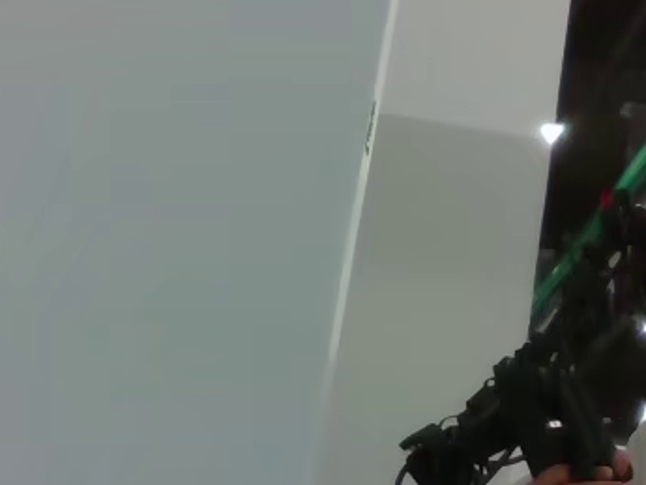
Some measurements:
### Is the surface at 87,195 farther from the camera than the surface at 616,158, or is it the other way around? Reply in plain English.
It would be the surface at 616,158.

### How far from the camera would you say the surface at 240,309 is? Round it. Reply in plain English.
Estimated at 0.9 m.

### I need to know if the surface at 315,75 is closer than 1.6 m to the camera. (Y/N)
Y

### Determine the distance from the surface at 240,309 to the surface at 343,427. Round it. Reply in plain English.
roughly 1.1 m

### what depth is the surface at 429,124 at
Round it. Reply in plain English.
2.1 m or so.

